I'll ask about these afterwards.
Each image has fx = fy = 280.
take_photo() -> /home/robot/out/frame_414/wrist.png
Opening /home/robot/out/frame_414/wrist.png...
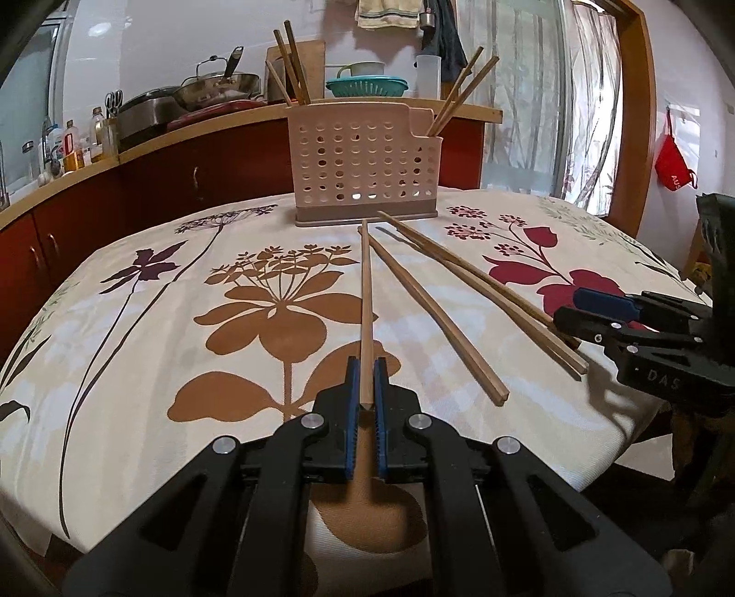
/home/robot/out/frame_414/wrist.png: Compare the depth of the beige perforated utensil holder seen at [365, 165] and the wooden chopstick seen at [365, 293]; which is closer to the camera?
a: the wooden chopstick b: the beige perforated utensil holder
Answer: a
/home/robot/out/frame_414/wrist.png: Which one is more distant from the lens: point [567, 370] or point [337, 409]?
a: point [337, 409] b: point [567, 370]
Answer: b
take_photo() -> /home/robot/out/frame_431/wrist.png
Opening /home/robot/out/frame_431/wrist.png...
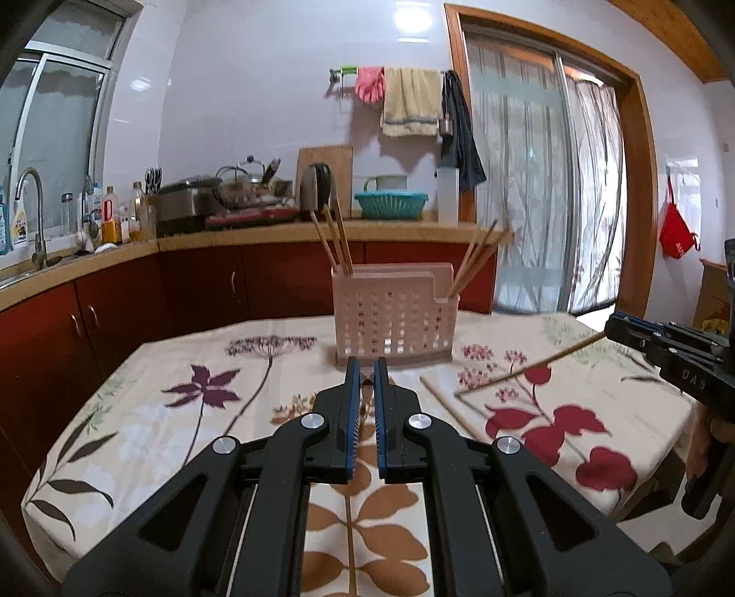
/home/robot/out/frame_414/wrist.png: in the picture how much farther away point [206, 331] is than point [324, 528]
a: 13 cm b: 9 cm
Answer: b
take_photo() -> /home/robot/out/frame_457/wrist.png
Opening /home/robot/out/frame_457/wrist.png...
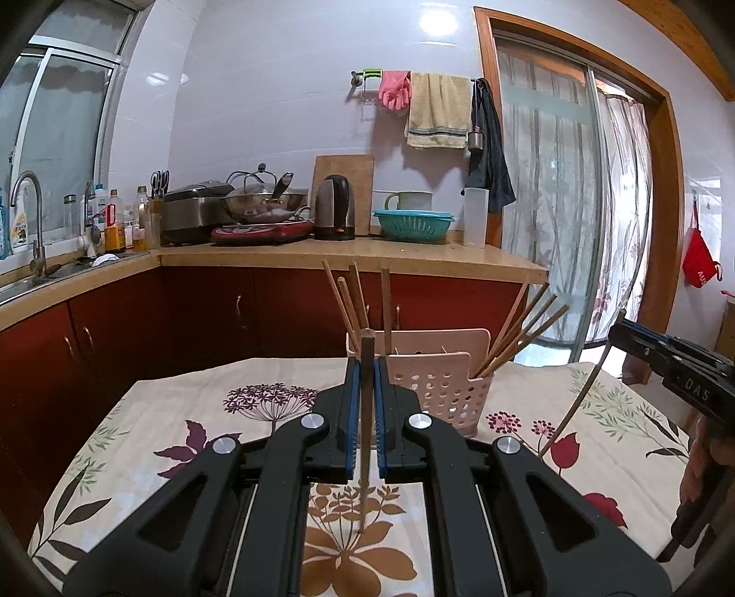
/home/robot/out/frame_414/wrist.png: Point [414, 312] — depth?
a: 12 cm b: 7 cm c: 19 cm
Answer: c
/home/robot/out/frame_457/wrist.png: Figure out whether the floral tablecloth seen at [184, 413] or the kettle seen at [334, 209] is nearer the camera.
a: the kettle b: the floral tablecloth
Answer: b
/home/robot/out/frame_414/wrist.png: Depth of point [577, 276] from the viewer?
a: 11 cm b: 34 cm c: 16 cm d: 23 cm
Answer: d
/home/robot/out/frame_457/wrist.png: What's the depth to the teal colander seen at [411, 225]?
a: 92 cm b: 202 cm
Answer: a
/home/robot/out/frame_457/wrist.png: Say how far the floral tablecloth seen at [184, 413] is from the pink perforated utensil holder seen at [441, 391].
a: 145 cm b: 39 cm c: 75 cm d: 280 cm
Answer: b
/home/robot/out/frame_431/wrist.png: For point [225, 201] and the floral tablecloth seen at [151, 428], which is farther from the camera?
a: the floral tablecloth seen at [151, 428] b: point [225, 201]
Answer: b
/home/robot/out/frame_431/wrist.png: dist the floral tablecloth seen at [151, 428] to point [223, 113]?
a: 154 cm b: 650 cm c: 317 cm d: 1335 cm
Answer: a
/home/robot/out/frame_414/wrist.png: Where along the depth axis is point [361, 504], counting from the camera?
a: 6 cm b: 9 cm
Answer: b
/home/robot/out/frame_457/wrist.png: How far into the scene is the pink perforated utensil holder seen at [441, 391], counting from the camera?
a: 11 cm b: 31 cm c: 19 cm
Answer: b
